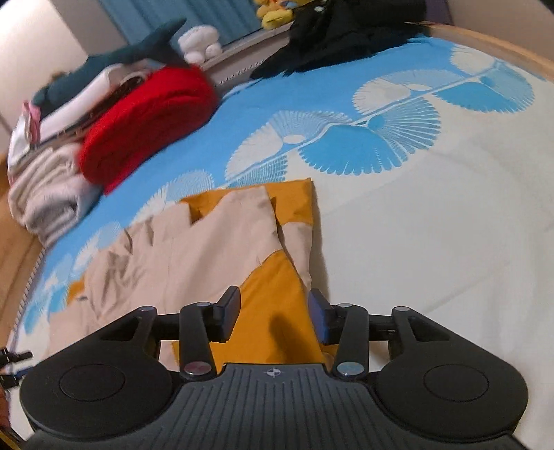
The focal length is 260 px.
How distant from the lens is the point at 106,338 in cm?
6.5

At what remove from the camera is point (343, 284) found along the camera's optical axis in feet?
0.799

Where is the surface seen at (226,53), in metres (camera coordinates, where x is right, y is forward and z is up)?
(-0.236, 1.017, 0.878)

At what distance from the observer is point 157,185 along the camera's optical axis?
0.657m

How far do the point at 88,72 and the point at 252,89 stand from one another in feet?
2.347

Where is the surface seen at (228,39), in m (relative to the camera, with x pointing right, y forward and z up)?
(-0.337, 1.430, 1.373)

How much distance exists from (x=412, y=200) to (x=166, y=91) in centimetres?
77.4

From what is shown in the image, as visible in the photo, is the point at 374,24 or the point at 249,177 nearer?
the point at 249,177

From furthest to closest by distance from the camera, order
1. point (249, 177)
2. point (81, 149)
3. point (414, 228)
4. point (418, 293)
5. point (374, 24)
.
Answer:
point (81, 149) → point (374, 24) → point (249, 177) → point (414, 228) → point (418, 293)

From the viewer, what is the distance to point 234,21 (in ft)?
4.443

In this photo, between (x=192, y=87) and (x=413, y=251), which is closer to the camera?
(x=413, y=251)

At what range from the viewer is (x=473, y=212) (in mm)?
213

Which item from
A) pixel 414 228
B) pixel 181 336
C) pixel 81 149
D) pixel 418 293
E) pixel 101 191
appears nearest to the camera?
pixel 181 336

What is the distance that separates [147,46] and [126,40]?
3.617ft

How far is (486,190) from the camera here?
0.711 feet

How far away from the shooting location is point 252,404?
4.5 cm

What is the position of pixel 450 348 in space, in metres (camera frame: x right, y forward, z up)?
(0.051, 0.056, -0.033)

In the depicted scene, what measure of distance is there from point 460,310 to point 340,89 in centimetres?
53.5

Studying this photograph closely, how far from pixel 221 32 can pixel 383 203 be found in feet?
6.059

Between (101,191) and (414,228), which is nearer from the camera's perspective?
(414,228)

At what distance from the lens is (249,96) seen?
30.19 inches

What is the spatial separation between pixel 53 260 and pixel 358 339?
123.8 cm

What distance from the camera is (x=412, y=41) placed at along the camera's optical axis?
55.7cm
